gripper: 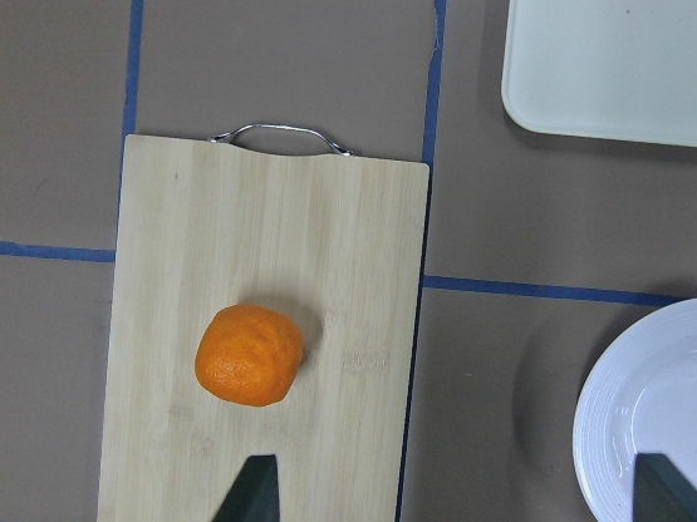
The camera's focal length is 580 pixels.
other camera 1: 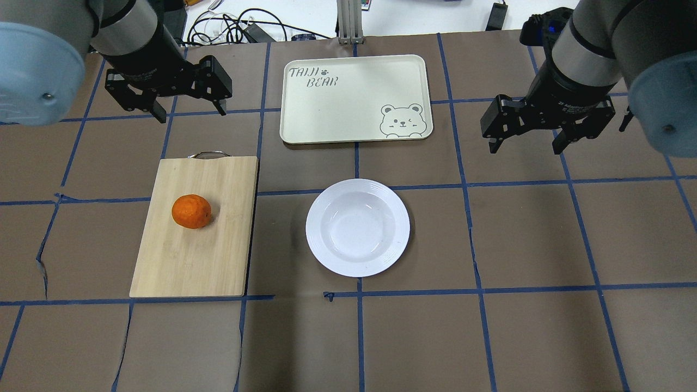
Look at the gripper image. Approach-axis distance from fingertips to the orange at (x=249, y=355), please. 24.2cm
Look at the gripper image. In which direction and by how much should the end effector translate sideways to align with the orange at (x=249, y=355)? left by 12.3cm
